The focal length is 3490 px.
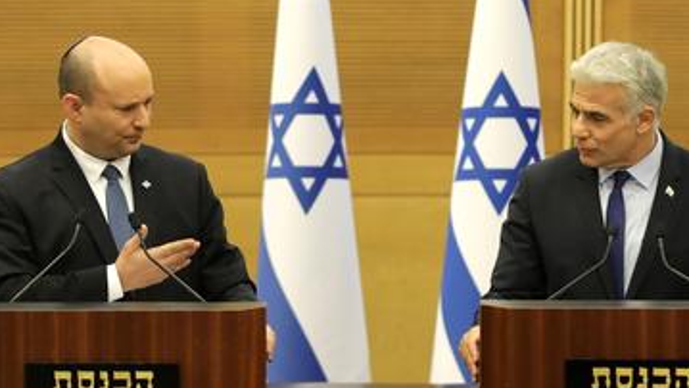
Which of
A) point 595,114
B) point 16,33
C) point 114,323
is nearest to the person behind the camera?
point 114,323

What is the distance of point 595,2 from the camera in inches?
509

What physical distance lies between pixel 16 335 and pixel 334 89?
5.94 m

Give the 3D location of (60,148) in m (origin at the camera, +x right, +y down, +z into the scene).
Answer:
(-0.60, -0.09, 7.34)

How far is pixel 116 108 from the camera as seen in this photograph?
7122mm

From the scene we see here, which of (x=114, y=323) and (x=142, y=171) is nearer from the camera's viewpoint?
(x=114, y=323)

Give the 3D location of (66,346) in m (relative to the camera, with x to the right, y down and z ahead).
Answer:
(-0.42, 0.23, 5.32)

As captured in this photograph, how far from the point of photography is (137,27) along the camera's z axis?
1293 cm

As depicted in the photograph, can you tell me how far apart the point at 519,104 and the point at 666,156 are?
415 cm

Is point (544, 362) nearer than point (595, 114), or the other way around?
point (544, 362)

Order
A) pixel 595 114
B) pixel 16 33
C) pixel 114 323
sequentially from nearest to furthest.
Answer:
pixel 114 323 < pixel 595 114 < pixel 16 33

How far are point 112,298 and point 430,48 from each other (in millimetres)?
6472

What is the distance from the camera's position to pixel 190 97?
42.6 ft

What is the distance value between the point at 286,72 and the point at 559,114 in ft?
6.72

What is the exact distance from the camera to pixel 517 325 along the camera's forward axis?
5.39 meters

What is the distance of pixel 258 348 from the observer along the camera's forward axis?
17.8 feet

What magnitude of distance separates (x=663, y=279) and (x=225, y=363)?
5.63 ft

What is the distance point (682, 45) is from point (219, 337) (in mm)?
7767

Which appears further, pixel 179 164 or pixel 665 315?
pixel 179 164

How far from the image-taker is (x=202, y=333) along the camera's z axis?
5360 mm

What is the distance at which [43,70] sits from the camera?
42.4 ft

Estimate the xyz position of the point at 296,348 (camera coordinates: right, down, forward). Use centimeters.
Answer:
(-15, 48, 1095)

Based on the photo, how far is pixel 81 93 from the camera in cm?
716
